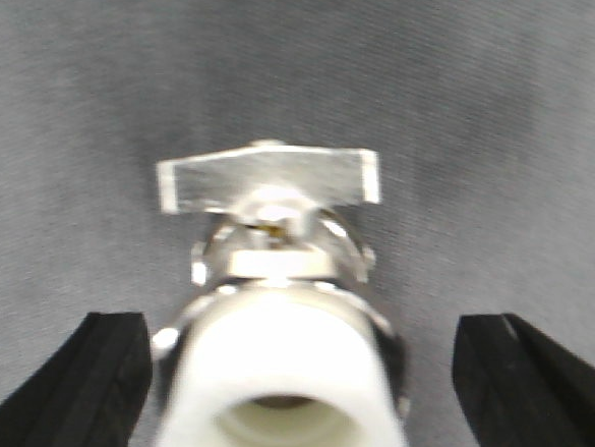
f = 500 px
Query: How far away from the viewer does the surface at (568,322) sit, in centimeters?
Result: Around 17.6 cm.
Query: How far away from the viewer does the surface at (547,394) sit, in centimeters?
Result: Around 8.3 cm.
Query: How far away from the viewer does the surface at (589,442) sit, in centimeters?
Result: Around 7.2 cm.
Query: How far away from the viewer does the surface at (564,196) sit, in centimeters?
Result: Around 16.1 cm.
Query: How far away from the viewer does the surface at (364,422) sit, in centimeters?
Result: Around 7.8 cm.
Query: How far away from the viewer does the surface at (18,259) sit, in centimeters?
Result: Around 16.5 cm.
